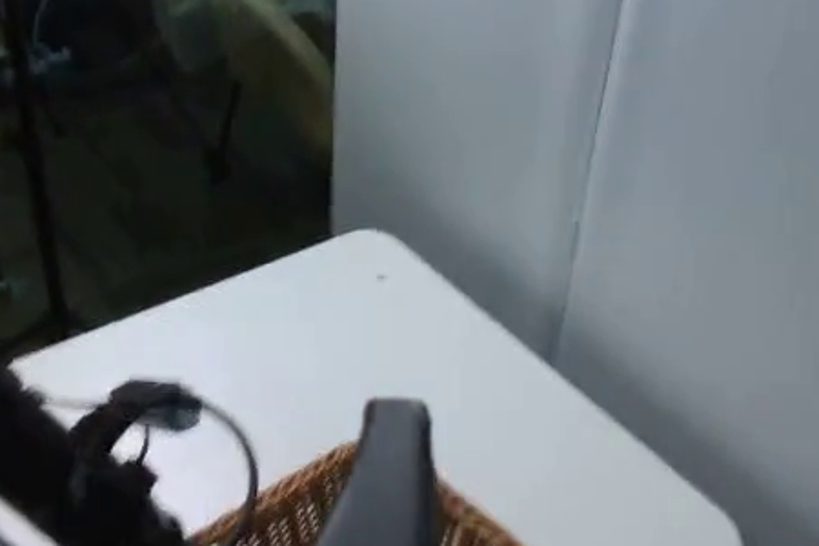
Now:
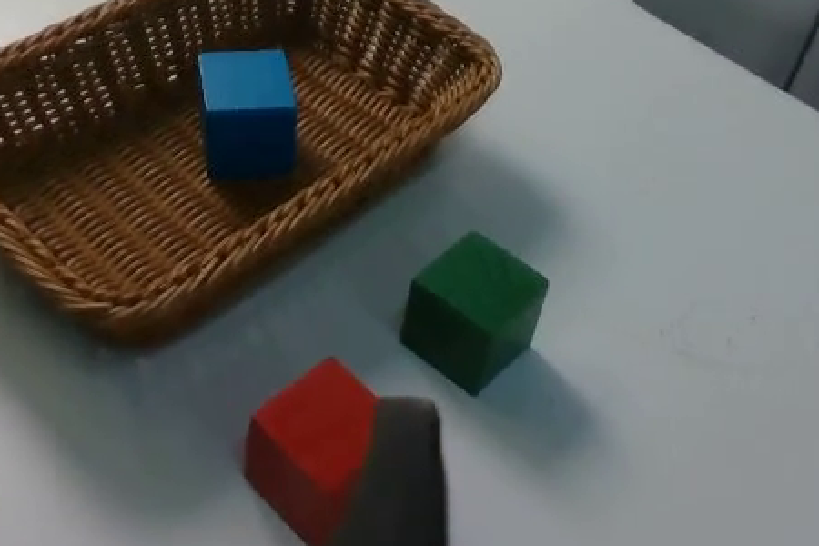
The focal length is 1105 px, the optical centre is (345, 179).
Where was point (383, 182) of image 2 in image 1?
out of view
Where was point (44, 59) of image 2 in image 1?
out of view
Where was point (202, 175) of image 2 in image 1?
out of view
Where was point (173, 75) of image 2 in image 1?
out of view
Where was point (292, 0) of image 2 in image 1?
out of view
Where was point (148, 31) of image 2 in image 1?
out of view
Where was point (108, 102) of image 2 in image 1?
out of view
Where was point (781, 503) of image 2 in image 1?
out of view
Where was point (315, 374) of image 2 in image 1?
out of view
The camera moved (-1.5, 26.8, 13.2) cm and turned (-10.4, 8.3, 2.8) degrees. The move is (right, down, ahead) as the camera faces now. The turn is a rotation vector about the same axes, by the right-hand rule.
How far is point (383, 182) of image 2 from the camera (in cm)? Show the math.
Same point in image 1: out of view, so can't triangulate
Depth by eye: about 66.2 cm
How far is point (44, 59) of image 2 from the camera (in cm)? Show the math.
Same point in image 1: out of view, so can't triangulate
Depth by eye: about 61.7 cm
